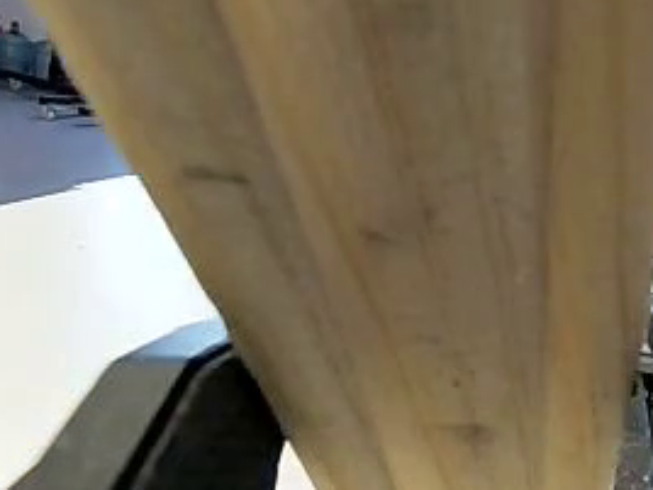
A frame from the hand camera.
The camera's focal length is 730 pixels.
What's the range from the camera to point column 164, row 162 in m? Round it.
0.07 m.
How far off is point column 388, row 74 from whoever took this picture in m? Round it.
0.07 m.
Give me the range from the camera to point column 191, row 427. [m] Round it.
0.07 m.
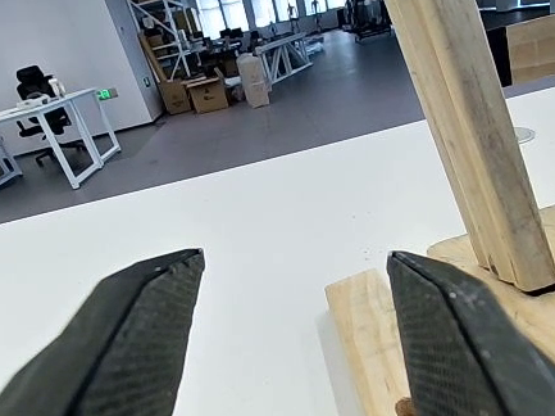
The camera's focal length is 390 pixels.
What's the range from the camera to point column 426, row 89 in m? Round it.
0.19 m.
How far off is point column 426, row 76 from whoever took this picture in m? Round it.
0.19 m.
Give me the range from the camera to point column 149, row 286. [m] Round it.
0.07 m.
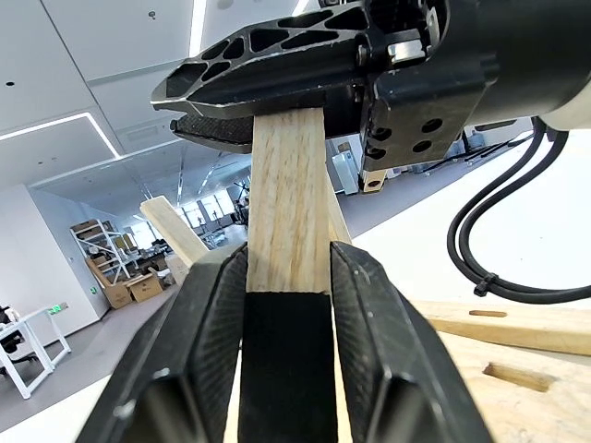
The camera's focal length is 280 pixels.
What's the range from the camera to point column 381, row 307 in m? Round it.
0.06 m.
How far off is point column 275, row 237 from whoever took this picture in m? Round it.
0.09 m.
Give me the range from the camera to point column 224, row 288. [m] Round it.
0.07 m.
